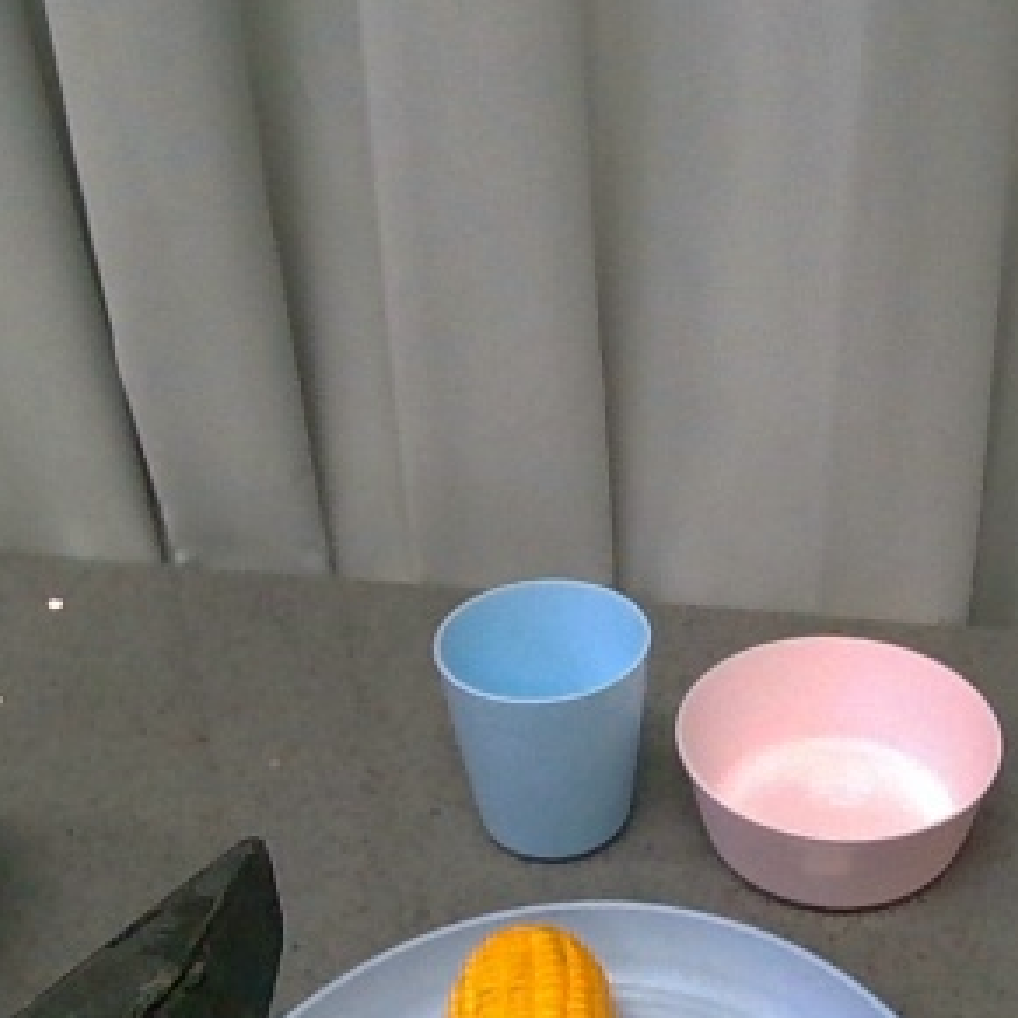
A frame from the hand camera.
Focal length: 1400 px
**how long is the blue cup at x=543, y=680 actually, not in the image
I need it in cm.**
10.2 centimetres.

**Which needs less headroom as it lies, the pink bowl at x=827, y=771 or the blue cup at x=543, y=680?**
The pink bowl.

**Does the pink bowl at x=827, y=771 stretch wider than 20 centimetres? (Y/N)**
N.

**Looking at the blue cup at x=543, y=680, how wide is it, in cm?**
6.3 centimetres.

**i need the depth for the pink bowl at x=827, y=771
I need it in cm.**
55.5 centimetres.

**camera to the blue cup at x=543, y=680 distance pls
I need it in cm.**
53.7 centimetres.

